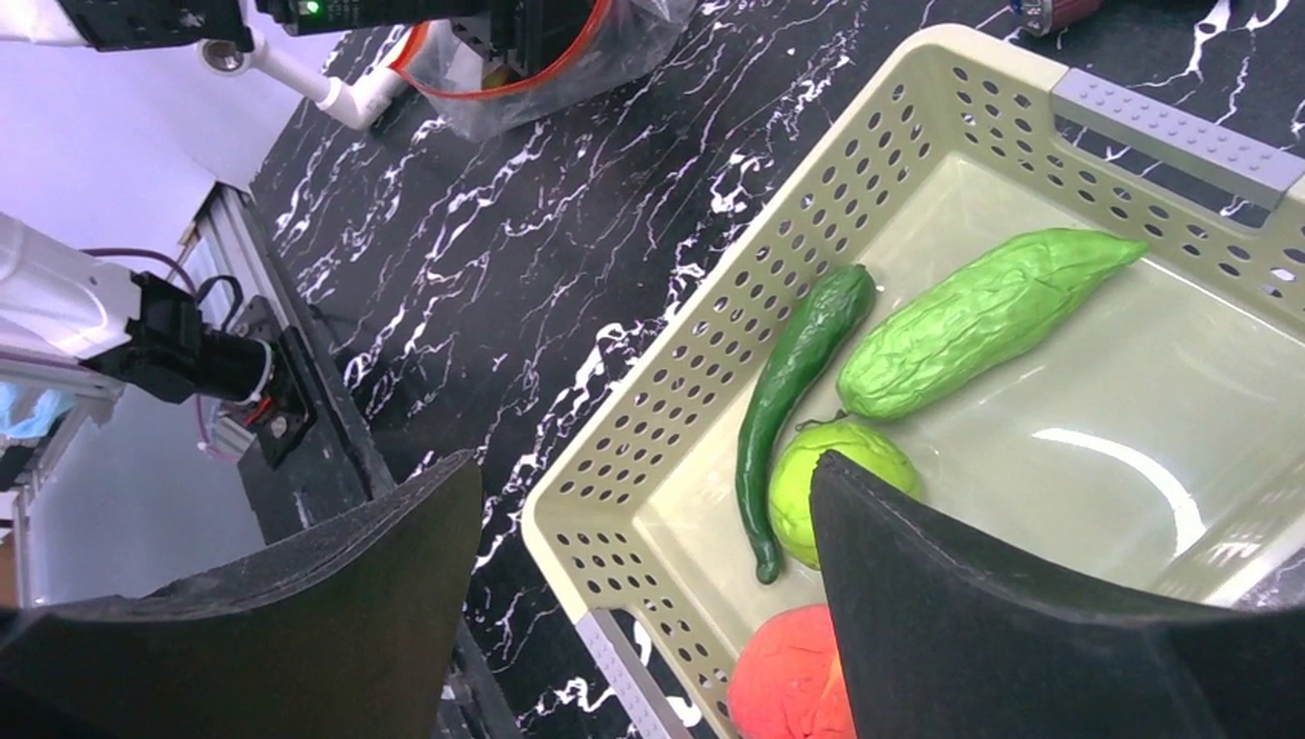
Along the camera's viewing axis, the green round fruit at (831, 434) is 28cm out.
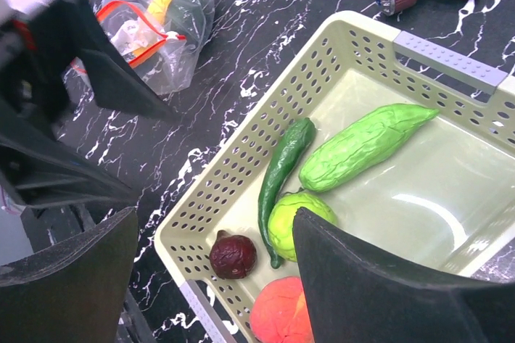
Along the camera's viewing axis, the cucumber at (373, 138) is 28cm out.
